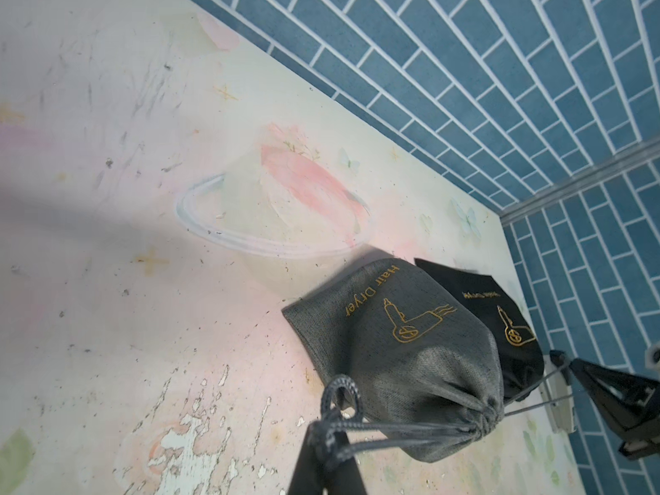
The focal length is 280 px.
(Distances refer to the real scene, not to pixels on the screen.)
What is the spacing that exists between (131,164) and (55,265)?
0.321ft

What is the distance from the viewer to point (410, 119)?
55.3cm

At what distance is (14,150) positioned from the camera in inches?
7.90

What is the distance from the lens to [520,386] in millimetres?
362

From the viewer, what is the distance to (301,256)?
32.3 centimetres

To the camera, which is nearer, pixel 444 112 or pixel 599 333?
pixel 444 112

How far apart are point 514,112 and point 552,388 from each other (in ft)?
1.717

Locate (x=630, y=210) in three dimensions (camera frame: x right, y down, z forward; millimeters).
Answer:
(681, -77, 659)

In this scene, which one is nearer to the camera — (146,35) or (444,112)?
(146,35)

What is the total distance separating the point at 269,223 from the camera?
12.26 inches

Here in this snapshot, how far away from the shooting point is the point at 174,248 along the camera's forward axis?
242 millimetres

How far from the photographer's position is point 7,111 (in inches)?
8.14

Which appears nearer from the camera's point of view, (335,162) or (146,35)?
(146,35)

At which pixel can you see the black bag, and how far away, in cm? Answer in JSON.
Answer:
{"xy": [493, 313], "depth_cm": 41.6}

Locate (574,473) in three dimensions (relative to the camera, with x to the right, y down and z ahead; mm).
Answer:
(505, 435, 564)

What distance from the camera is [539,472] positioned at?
1.563ft

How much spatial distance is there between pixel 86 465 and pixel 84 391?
0.135 ft

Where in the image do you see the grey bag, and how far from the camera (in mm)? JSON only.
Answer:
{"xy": [411, 365], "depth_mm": 229}

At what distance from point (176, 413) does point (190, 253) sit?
11.9cm
